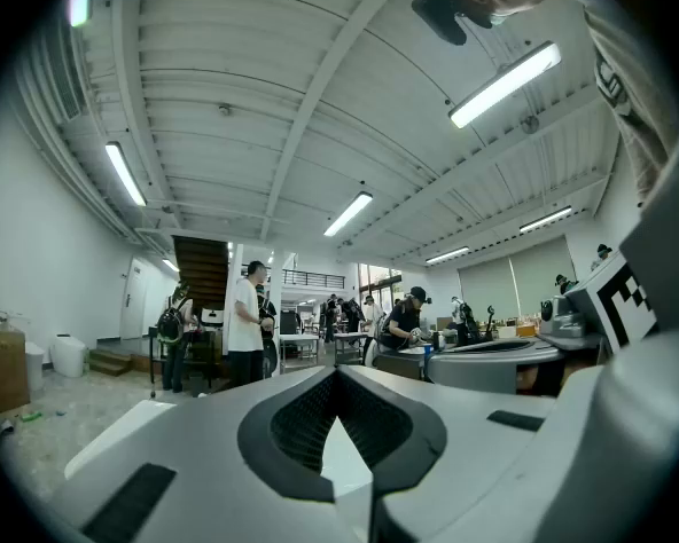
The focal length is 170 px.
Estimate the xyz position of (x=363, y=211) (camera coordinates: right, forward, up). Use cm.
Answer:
(40.2, 287.7, 103.8)

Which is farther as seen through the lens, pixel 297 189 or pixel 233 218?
pixel 233 218

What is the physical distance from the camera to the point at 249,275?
5.747 ft

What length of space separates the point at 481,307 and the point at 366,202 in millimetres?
5030

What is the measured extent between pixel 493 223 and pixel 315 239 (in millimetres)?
3835

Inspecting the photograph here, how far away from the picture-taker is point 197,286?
149.86 inches

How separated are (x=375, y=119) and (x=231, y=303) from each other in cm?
373.1

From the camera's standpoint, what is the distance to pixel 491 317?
3.003 metres

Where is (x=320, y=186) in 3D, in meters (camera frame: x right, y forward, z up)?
(-0.264, 2.277, 1.196)

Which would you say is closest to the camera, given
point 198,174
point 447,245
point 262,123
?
point 262,123

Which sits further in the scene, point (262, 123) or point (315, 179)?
point (315, 179)

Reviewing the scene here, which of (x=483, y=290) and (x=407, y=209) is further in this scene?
(x=483, y=290)

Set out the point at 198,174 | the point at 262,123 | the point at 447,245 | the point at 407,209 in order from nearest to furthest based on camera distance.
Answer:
the point at 262,123, the point at 198,174, the point at 407,209, the point at 447,245

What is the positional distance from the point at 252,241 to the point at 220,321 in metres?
1.944

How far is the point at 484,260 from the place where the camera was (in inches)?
170.90

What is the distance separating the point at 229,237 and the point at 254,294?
2.110 m

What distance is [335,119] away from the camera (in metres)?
1.357

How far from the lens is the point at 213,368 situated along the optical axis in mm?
2360

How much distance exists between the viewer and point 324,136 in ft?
5.056

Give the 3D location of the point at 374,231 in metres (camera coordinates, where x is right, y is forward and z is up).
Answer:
(0.667, 3.229, 0.759)

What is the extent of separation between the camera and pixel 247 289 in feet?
5.114

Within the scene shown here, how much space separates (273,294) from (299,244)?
1.280 m

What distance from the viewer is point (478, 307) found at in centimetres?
445.7
